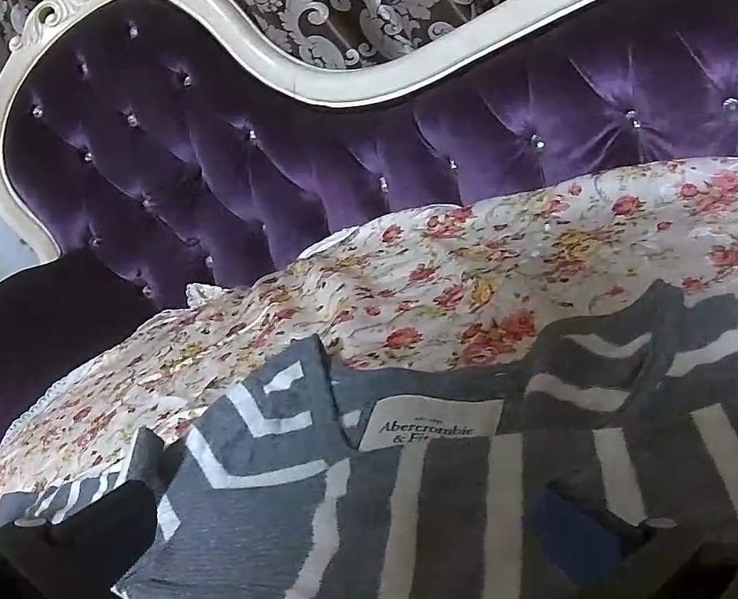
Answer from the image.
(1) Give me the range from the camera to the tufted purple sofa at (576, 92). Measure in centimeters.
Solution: 45.1 centimeters
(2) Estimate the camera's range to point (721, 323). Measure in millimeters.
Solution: 237 millimeters
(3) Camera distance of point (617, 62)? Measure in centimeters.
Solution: 41.7 centimeters
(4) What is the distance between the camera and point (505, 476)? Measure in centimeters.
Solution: 20.2 centimeters
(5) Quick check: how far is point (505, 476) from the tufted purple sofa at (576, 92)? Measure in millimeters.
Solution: 369 millimeters
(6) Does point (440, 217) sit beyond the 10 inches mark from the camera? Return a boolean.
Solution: true
